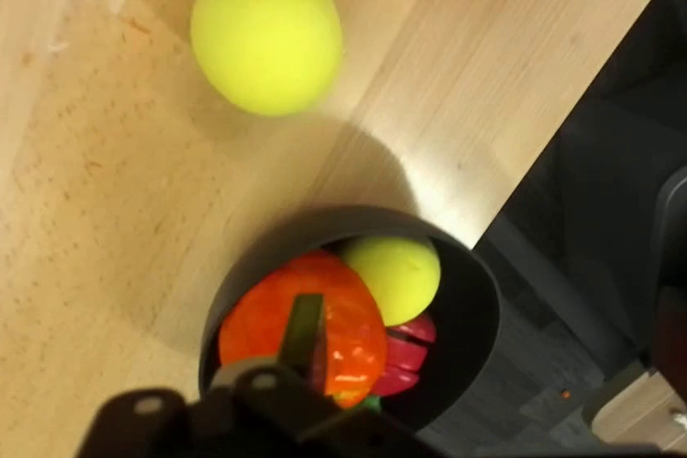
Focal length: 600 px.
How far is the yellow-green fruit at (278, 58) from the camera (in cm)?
22.9
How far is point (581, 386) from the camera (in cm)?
213.8
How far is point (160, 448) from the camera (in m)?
0.094
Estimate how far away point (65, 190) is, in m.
0.277
